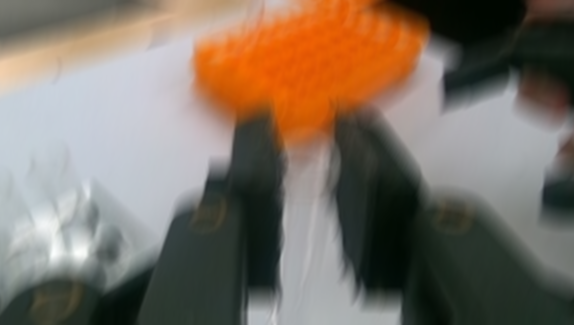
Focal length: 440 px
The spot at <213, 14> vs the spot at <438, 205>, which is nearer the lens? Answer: The spot at <438, 205>
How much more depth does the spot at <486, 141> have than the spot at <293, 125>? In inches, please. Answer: ~2.4 in
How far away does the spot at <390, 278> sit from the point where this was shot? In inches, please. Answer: ~3.5 in
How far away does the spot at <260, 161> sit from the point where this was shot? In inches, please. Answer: ~3.5 in
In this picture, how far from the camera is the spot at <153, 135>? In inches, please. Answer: ~14.0 in
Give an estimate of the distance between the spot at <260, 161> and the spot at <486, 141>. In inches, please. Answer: ~15.2 in
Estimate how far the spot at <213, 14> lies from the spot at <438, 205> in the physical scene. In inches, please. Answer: ~22.0 in
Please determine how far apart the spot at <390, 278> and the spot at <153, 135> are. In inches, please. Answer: ~11.8 in
